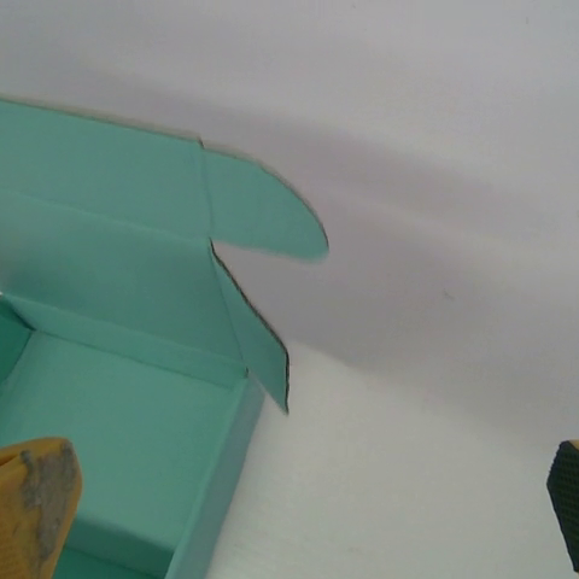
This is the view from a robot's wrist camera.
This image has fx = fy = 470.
Name the horizontal side of the paper box at pixel (122, 344), as seen in the picture, where the gripper is. Right
The paper box at pixel (122, 344) remains still. In the picture, must the lid at pixel (85, 217) travel down or up to get to it? Down
If the gripper picked up the paper box at pixel (122, 344), would it bring it closer to the camera or farther from the camera to place it at the lid at pixel (85, 217)? Closer
In the image, does the lid at pixel (85, 217) appear to the left of the gripper? Yes or no? Yes
